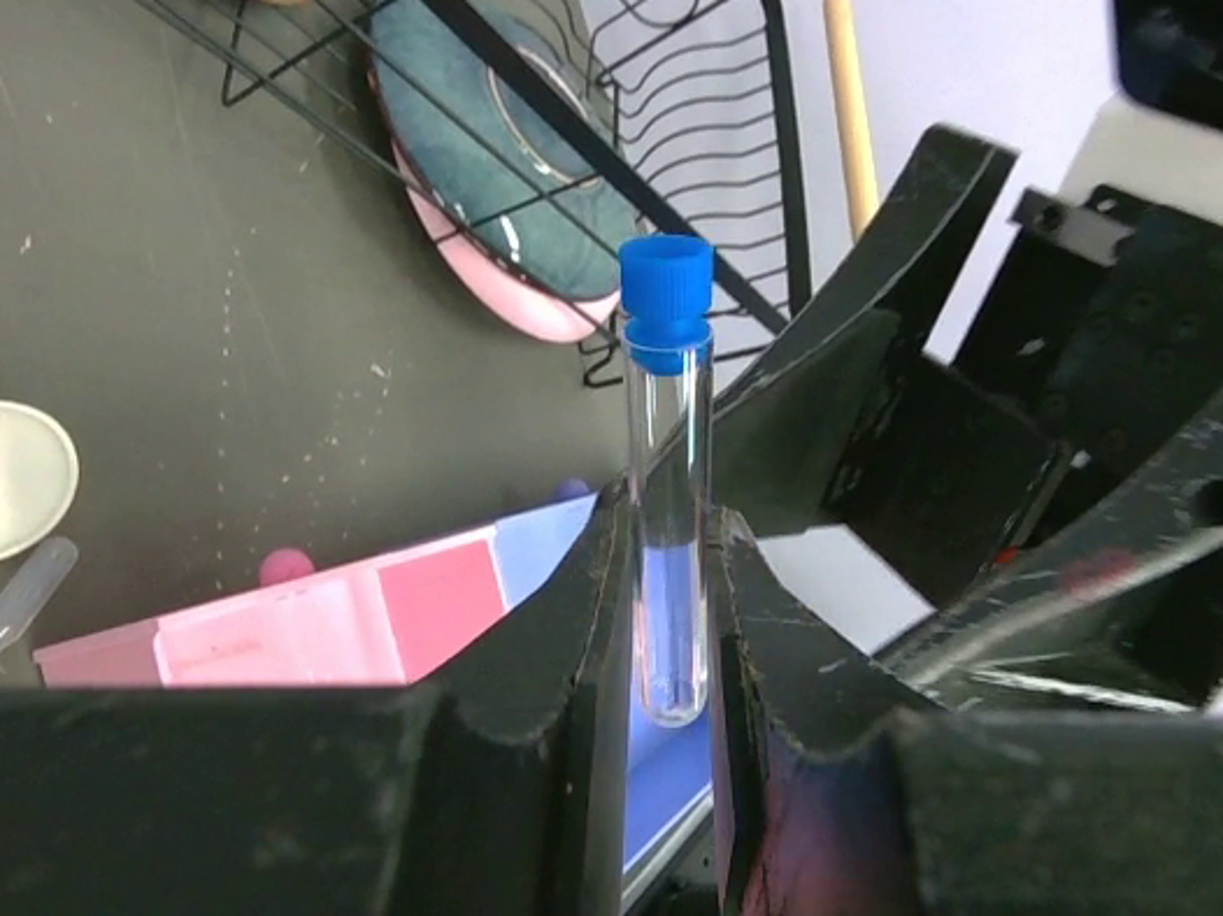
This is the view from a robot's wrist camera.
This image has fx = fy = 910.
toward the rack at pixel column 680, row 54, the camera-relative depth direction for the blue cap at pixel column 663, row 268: farther
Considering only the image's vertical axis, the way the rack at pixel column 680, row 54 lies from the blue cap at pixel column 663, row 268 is up.
